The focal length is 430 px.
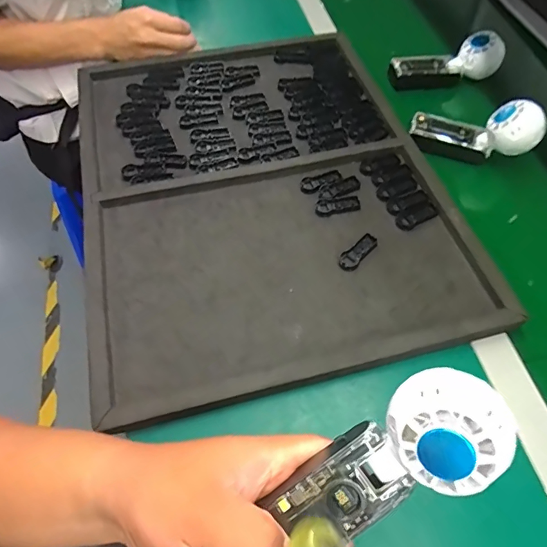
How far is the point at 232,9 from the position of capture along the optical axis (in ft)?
2.710

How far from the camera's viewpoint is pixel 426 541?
13.84 inches

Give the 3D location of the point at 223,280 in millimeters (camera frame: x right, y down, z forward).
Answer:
(-56, 8, 480)

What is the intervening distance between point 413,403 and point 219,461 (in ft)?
0.377

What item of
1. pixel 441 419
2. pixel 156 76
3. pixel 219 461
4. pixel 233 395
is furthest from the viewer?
pixel 156 76

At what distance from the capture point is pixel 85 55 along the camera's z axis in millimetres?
685

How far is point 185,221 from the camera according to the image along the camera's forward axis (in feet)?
1.703

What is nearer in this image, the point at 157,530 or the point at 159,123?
the point at 157,530

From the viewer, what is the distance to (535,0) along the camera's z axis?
109.9 centimetres

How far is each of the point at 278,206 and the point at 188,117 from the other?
206 mm

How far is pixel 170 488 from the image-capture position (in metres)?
0.237

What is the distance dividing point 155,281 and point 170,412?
0.151 metres

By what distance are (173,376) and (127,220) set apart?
208 millimetres

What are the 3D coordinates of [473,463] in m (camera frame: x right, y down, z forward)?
(0.098, 0.094, 0.212)

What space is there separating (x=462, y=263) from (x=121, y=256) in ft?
1.250

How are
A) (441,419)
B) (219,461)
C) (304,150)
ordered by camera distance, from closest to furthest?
(441,419) < (219,461) < (304,150)

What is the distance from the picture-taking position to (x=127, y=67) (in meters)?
0.680

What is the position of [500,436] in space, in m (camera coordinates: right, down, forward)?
(0.113, 0.081, 0.214)

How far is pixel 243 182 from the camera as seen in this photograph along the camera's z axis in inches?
21.59

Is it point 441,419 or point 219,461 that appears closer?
point 441,419

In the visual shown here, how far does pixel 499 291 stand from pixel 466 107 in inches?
16.16

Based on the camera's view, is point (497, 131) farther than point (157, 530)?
Yes

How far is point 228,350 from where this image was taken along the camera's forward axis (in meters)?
0.425
